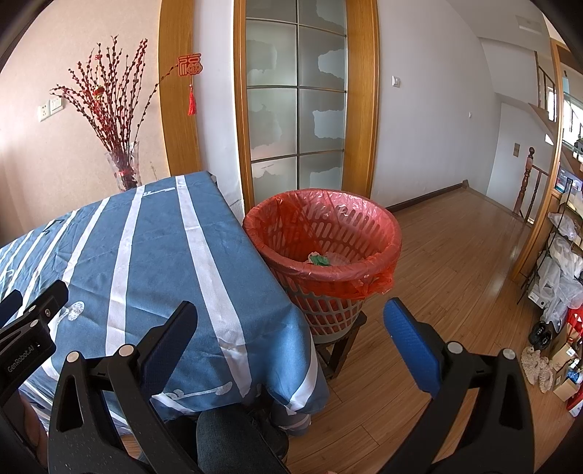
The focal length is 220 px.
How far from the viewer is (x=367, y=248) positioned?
48.1cm

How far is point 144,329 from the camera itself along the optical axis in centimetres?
18.9

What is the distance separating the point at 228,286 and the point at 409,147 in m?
2.043

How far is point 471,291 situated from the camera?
1114mm

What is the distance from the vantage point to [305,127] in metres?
1.487

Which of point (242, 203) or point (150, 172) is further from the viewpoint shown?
point (242, 203)

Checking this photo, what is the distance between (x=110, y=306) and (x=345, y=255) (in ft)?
1.647

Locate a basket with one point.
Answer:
(323, 251)

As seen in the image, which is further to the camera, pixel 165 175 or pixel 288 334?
pixel 165 175

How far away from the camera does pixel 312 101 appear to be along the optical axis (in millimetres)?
1405

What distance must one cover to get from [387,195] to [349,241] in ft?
5.107

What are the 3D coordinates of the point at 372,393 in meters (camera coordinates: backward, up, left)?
(-0.726, -0.646, -0.337)

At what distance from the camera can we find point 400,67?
4.060ft

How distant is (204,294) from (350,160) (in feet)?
5.639

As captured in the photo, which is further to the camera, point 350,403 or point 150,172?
point 150,172

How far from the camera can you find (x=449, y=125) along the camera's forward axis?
189.2 cm

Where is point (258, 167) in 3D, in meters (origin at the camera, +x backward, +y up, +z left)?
(-1.475, 0.480, 0.219)

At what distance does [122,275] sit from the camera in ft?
0.835

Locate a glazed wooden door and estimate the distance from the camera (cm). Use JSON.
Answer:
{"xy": [296, 109], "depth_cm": 138.3}
